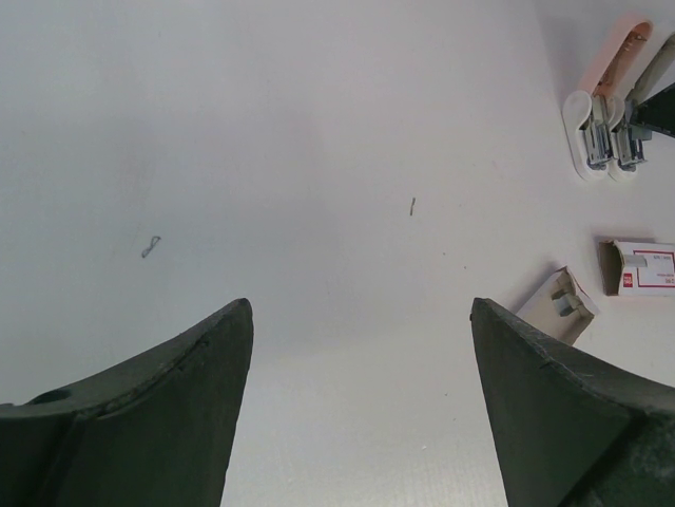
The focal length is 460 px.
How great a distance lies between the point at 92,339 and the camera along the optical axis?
205mm

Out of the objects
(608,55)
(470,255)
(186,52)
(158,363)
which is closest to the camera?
(158,363)

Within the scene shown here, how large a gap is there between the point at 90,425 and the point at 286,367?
16.7 centimetres

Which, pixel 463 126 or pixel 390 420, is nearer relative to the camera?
pixel 390 420

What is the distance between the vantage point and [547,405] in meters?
0.086

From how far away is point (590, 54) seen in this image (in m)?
0.368

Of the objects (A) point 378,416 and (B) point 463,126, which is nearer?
(A) point 378,416

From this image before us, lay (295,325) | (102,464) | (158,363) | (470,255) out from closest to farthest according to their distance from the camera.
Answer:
1. (102,464)
2. (158,363)
3. (295,325)
4. (470,255)

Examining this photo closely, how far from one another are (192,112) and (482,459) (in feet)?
0.806

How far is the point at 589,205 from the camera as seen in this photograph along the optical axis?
323mm

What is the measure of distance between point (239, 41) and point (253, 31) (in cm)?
1.2

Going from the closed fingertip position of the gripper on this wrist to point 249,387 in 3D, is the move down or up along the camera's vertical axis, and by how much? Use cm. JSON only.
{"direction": "down", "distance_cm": 4.5}

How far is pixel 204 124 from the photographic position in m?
0.247

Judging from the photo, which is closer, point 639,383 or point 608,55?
point 639,383

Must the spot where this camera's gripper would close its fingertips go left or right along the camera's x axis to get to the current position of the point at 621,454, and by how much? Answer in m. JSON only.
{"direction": "right", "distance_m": 0.031}

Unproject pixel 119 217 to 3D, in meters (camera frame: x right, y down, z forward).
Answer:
(-0.102, -0.017, 0.222)

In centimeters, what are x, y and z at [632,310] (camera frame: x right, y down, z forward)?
(21.1, 4.0, 31.0)

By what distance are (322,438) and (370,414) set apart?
2.8 cm

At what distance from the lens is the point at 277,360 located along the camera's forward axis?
8.92 inches

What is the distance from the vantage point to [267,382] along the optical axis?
22.2 cm

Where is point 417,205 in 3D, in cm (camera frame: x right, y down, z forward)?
(4.9, -2.9, 27.5)

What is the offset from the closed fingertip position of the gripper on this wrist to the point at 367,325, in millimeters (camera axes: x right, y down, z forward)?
(8, 21, 97)

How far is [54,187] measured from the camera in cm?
21.6

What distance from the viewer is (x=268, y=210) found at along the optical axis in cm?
24.5

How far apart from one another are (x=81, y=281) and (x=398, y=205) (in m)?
0.167

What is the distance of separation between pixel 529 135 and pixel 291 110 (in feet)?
0.574

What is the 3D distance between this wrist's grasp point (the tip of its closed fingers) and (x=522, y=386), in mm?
61
